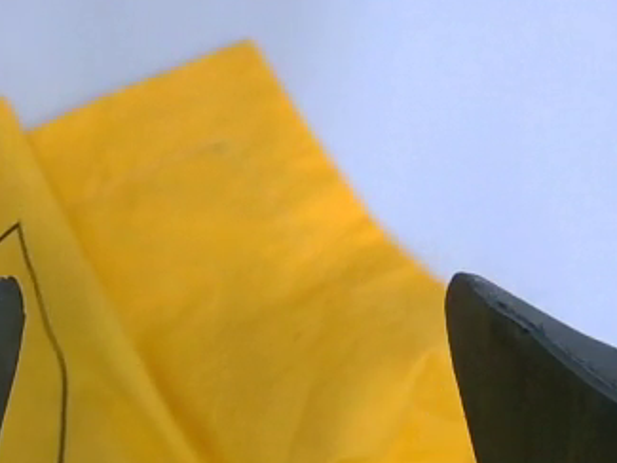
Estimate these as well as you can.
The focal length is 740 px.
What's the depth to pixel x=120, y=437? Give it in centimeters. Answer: 27.9 cm
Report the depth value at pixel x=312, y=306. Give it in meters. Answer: 0.340 m
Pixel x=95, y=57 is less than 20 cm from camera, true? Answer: Nope
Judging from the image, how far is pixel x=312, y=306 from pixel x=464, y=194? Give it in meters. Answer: 0.107 m
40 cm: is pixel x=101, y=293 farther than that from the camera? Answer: Nope
